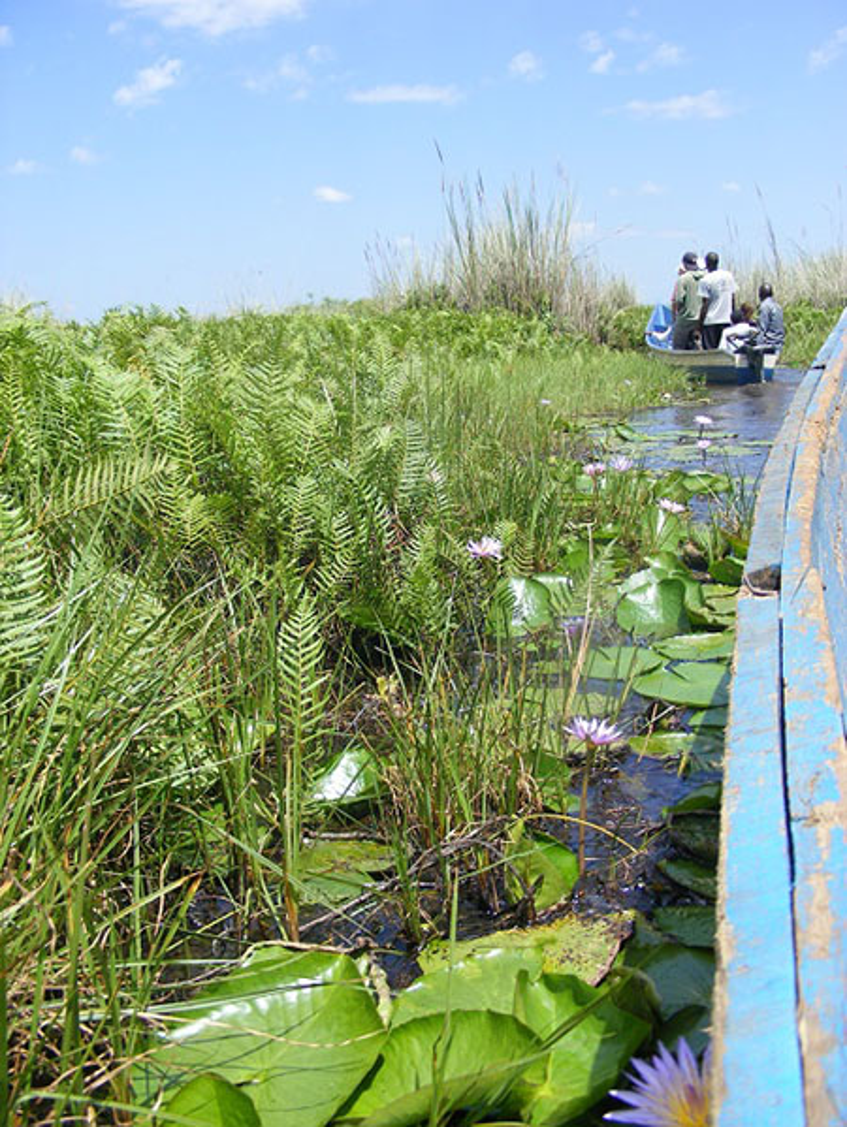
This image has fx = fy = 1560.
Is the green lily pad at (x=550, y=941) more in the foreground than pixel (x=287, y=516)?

yep

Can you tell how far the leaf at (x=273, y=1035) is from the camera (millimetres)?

roughly 1590 mm

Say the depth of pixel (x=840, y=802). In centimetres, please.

roughly 147.6 cm

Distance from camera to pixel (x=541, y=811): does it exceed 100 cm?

yep

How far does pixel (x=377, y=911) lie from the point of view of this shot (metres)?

roughly 1.805 m

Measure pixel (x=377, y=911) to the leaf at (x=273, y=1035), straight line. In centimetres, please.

roughly 24.9 cm

